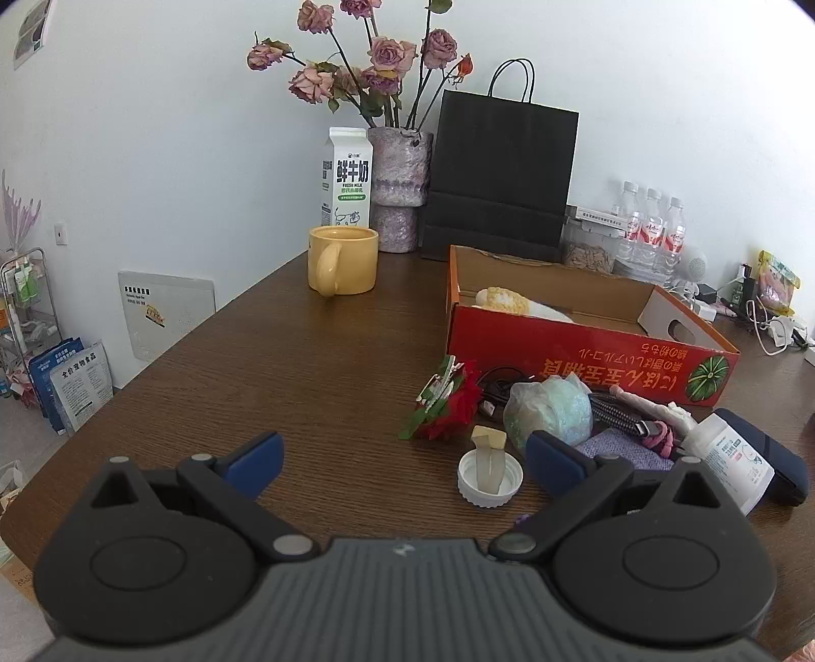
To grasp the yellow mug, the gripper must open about 9.1 cm.
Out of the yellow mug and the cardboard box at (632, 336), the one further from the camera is the yellow mug.
